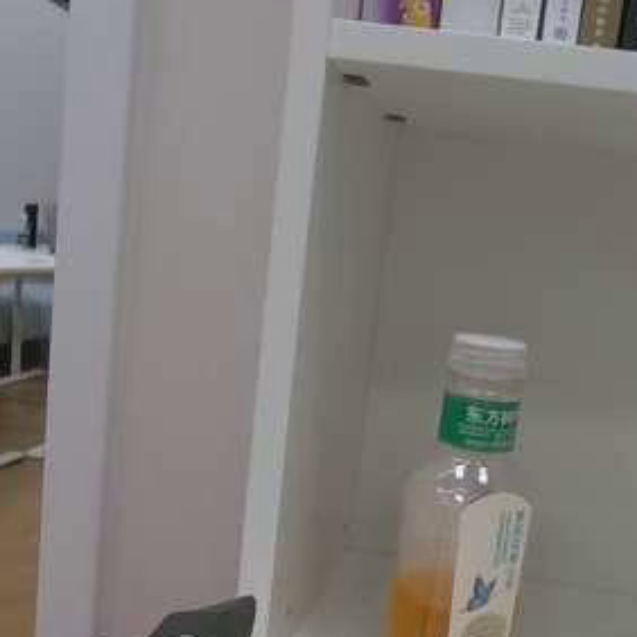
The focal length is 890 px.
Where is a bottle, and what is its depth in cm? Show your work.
Position in the image: (464, 516)
Edge pixels: (402, 507), (529, 523)
Apparent size = √((529 - 402)² + (523 - 507)²) = 128 px
Real size ≈ 6.8 cm
Distance = focal length · real size / apparent size = 890 · 6.8 / 128 = 47.3 cm
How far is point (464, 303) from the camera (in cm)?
66.5
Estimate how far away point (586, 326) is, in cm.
65.6
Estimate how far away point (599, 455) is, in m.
0.672
